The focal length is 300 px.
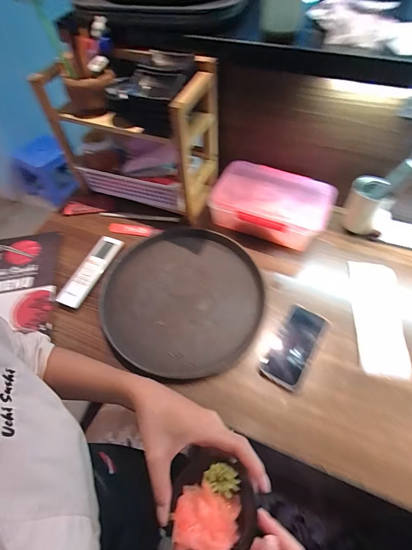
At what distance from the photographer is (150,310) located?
648 millimetres

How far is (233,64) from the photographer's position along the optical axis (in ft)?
2.026

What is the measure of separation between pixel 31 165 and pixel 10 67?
464 mm

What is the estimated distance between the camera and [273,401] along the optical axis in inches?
20.99

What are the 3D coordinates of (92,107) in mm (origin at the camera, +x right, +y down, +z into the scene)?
(-246, -362, 651)

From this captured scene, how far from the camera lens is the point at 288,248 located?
71.2cm

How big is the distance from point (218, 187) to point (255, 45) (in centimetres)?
28.3

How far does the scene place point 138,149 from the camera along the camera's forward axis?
0.718 metres

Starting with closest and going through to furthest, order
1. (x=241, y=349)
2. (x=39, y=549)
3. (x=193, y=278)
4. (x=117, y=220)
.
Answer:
(x=39, y=549) → (x=241, y=349) → (x=193, y=278) → (x=117, y=220)

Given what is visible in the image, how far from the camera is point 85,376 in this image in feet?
1.251

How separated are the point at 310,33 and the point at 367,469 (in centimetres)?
76.4

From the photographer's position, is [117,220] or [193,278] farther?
[117,220]

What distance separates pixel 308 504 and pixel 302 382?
2.902 feet

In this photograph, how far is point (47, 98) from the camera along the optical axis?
2.094 feet

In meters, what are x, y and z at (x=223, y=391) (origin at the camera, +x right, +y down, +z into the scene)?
(0.032, 0.211, 0.543)

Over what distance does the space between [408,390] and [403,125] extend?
50.2cm

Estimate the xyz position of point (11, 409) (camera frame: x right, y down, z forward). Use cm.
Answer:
(-15.7, 10.8, 24.2)

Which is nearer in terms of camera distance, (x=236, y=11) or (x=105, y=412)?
(x=236, y=11)

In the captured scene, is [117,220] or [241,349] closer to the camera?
[241,349]

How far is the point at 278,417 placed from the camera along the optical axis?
520 millimetres

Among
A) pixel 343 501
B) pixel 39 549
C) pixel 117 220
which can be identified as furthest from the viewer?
pixel 343 501

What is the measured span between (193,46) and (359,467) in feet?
2.719

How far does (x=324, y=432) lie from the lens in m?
0.507
